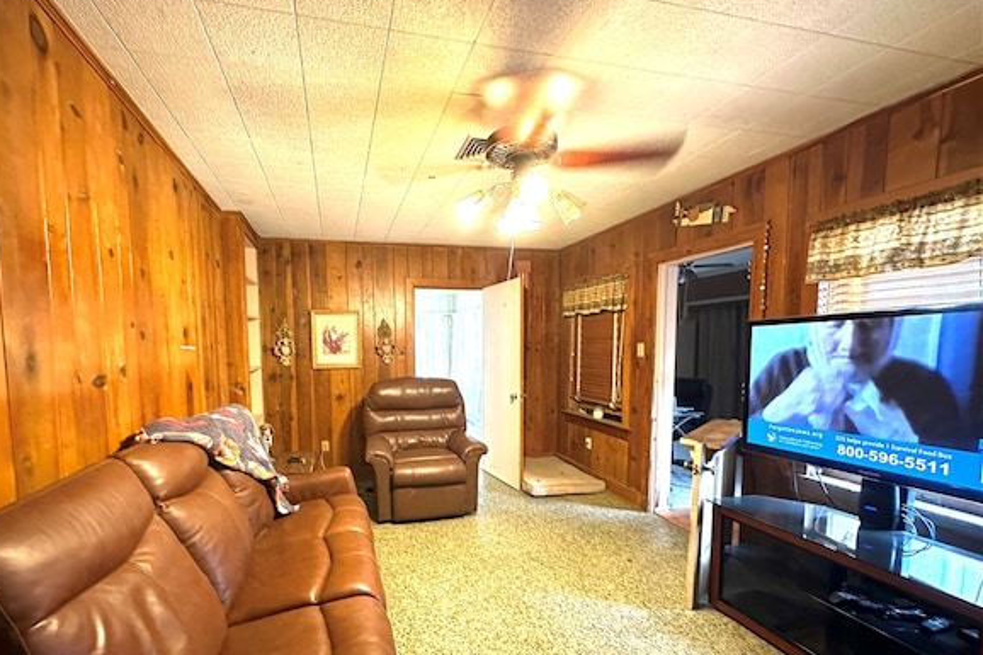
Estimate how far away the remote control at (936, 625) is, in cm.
168.8
